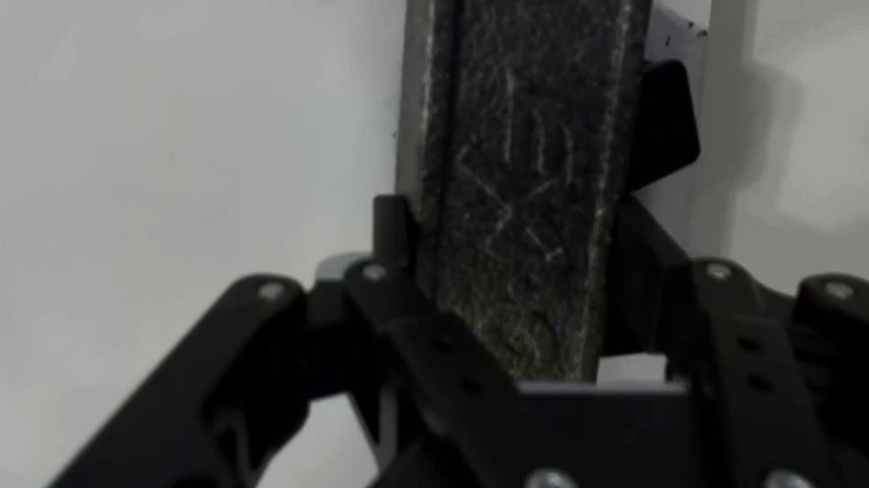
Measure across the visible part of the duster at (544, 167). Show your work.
Physical span ~ 5.6 cm
Edges: (396, 155), (626, 175)
Apparent span = sqrt((626 - 396)**2 + (175 - 155)**2) = 231 px
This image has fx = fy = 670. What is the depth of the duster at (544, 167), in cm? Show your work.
Depth = focal length * physical span / apparent span = 670 * 5.6 / 231 = 16.2 cm
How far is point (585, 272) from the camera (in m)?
0.16
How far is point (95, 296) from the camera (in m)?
0.17
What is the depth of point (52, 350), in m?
0.16
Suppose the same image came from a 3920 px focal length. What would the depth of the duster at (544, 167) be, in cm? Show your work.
Depth = focal length * physical span / apparent span = 3920 * 5.6 / 231 = 95.0 cm
